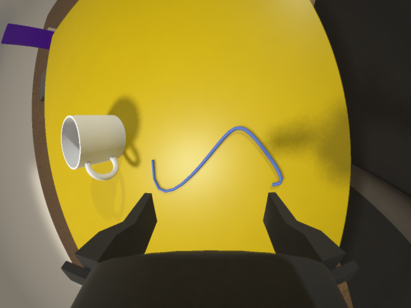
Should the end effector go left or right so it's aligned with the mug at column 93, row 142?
From the hand's current position, the mug at column 93, row 142 is to the left.
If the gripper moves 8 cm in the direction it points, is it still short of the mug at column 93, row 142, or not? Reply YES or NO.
YES
